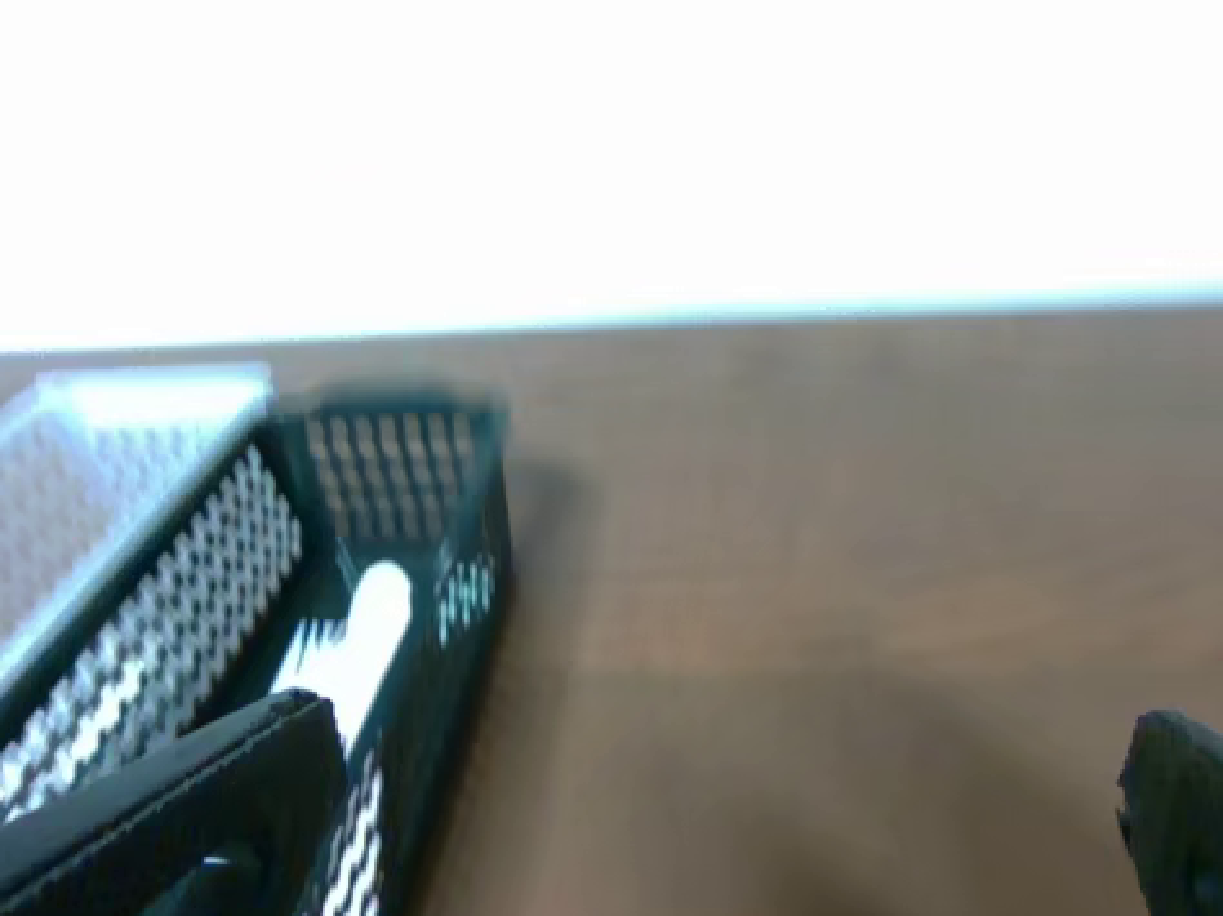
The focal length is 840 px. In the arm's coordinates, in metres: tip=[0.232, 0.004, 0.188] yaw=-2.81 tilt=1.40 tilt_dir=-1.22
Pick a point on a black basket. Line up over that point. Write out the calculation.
Black basket: at (357, 481)
Spot straight below the gripper: below the picture
Gap right in the picture ≈ -0.200 m
Gap up in the picture ≈ 0.273 m
Picture right, in the arm's axes = (cos(yaw), sin(yaw)) = (cos(-2.81), sin(-2.81)) = (-0.946, -0.326)
Picture up, in the arm's axes = (-sin(yaw), cos(yaw)) = (0.326, -0.946)
Move = gap right × picture right + gap up × picture up = -0.200 × (-0.946, -0.326) + 0.273 × (0.326, -0.946) = (0.278, -0.193) m
Goal = tip + move = (0.232, 0.004) + (0.278, -0.193) = (0.510, -0.189) m
Distance to move = √(0.278² + (-0.193)²) = 0.338 m
Already lined up (within 0.02 m)? 0.338 ≥ 0.02, so no
